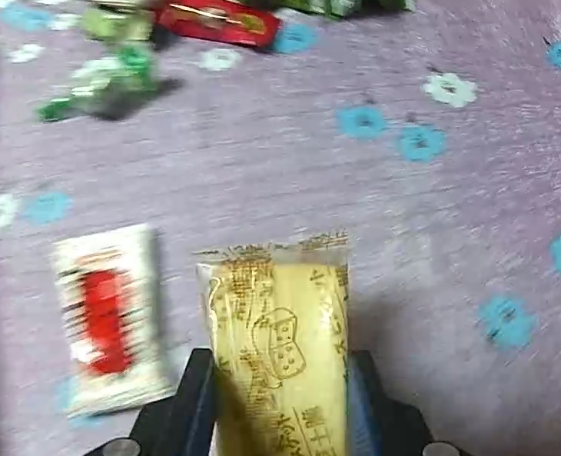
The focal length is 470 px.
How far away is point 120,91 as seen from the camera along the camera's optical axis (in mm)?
234

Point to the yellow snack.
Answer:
(279,354)

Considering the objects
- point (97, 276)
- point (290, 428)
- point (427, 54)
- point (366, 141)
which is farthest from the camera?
point (427, 54)

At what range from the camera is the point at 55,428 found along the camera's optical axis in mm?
156

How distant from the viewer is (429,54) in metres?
0.237

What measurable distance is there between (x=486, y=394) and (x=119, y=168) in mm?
184

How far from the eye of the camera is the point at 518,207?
0.191 m

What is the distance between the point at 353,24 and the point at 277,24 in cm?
4.2

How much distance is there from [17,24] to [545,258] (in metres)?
0.350

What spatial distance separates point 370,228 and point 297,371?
86 millimetres

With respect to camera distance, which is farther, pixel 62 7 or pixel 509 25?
pixel 62 7

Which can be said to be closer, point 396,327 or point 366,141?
point 396,327

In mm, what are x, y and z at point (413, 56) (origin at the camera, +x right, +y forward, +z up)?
(71, 236, 92)

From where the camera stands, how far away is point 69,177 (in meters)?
0.211

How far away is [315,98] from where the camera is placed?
0.224 metres

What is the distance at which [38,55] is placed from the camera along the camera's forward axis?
256mm

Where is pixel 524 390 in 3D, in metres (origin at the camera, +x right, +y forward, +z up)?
(0.093, 0.154, -0.060)

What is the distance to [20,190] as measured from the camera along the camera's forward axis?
0.685 ft
